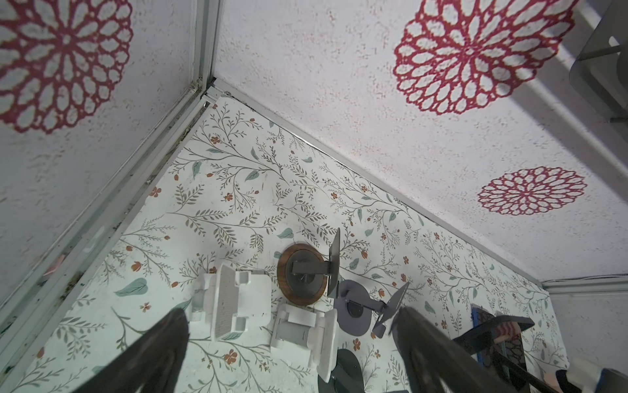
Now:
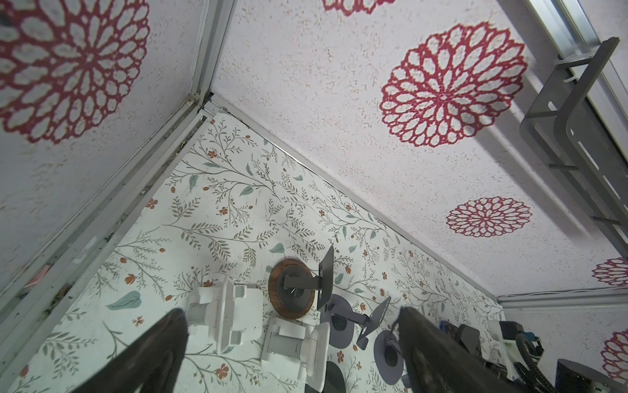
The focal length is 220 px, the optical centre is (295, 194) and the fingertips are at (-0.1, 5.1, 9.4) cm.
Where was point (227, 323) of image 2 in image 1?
[225, 310]
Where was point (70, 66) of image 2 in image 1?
[45, 49]
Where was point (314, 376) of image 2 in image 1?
[321, 366]
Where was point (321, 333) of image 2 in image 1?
[328, 321]
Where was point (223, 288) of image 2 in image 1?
[217, 274]
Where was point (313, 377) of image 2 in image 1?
[320, 366]
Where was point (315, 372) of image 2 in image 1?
[322, 361]
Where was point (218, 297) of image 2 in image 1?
[214, 283]
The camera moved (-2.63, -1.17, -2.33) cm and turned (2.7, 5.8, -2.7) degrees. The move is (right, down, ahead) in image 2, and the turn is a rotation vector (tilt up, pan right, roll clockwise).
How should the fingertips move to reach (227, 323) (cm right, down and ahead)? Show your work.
Match in image 1: (225, 310)
Lens distortion: small
Without the rotation = (225, 310) rotated by (-2.7, -5.8, 2.7) degrees = (191, 324)
Parallax in x = 191 - 227 = -36 px
Pixels from centre = 191 - 295 = -104 px
Depth = (focal length * move right - pixels from centre * move ahead) / parallax = (220 * (-2.63) - (-104) * (-2.33)) / (-36) = (-578.6 - 242.32) / (-36) = -820.92 / (-36) = 22.8 cm
Right of the camera ~ -7.0 cm
Down from the camera ~ 12.6 cm
From the fingertips = (right, down, depth) - fingertips = (-7.0, 12.6, 22.8) - (-0.1, 5.1, 9.4) = (-6.9, 7.5, 13.4) cm
Between the fingers? no
